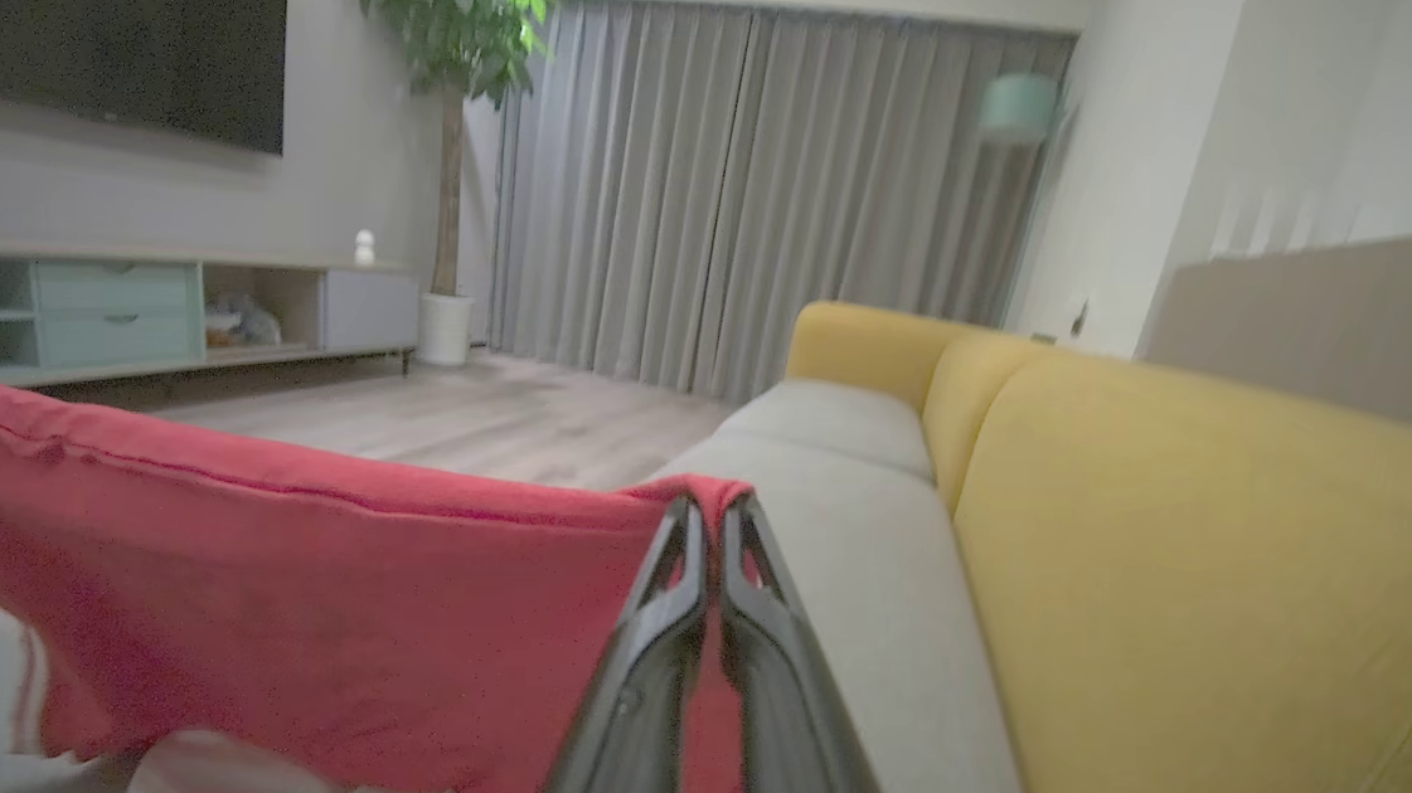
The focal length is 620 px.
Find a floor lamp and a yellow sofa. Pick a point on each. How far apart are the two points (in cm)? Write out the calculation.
Floor lamp: pixel (1019, 107), depth ≈ 247.6 cm
Yellow sofa: pixel (1161, 565), depth ≈ 46.0 cm
Gap in the image plane ≈ 178.1 cm
Depth gap = 247.6 - 46.0 = 201.6 cm
Distance = √(gap in the image plane² + depth gap²) = √(178.1² + 201.6²) = 269.0 cm
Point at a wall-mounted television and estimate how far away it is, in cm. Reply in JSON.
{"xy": [90, 48], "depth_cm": 168.8}
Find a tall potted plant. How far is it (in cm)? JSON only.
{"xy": [456, 38], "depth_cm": 272.1}
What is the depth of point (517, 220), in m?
3.80
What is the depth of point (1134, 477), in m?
0.56
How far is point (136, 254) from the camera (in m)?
1.73
